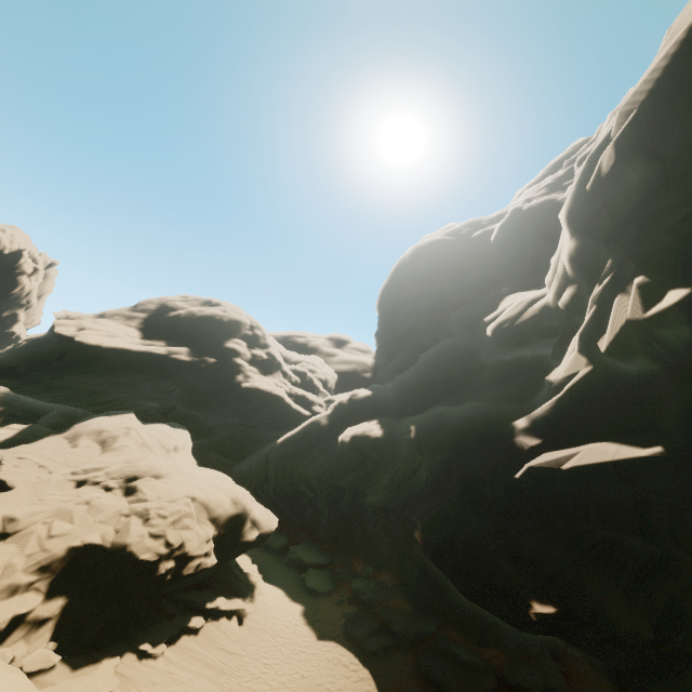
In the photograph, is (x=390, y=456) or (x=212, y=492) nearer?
(x=212, y=492)

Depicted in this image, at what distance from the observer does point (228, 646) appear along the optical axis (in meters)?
18.0

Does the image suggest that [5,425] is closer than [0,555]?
No

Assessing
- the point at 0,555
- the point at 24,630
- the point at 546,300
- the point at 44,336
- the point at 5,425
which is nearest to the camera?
the point at 24,630

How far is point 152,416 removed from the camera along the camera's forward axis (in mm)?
42656

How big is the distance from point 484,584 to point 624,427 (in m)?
10.00

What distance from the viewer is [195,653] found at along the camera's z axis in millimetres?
16391

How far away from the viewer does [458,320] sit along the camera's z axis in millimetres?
47438

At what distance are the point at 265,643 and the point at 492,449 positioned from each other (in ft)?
57.6

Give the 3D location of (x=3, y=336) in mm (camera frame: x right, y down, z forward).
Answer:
(-59096, -1587, 59750)

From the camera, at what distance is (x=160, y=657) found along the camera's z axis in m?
15.1

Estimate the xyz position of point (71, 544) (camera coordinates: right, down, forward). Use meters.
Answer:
(-12.37, 8.96, 15.62)

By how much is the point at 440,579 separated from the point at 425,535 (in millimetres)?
4552

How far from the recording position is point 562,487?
17531mm

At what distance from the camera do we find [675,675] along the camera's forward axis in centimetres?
1154

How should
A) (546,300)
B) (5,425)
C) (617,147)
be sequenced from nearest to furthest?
(617,147)
(546,300)
(5,425)

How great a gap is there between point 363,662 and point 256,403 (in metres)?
29.9

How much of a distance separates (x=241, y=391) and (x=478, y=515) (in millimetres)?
29890

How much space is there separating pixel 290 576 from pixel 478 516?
58.6 feet

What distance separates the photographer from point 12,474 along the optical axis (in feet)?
60.1

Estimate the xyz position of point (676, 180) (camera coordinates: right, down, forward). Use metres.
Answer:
(14.02, -7.05, 14.69)

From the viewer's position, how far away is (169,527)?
18188 mm

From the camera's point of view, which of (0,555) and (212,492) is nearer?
(0,555)
